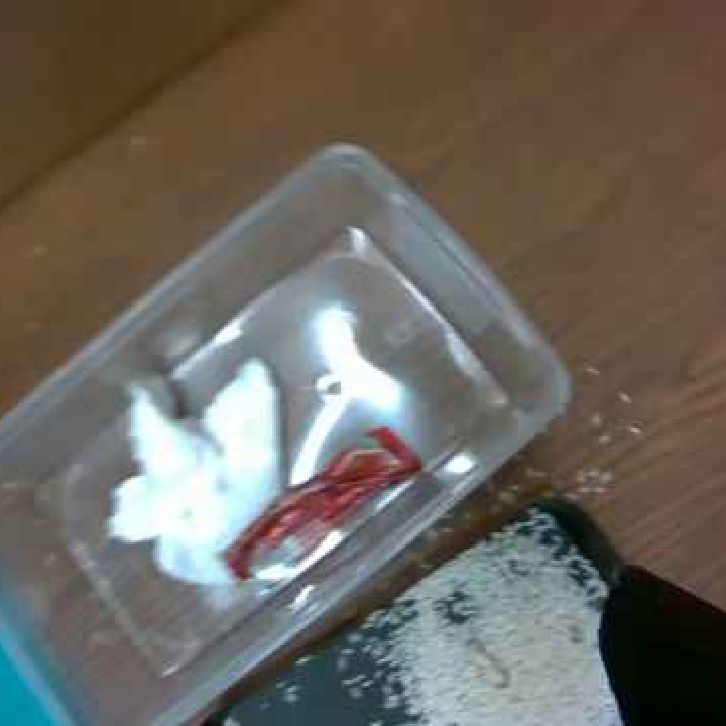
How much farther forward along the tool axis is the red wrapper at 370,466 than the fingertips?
27.4cm or so.
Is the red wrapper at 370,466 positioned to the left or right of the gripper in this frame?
It's right for the red wrapper at 370,466.
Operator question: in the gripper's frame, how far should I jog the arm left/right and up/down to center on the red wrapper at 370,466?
The gripper should go 5.0cm right and 16.0cm down.
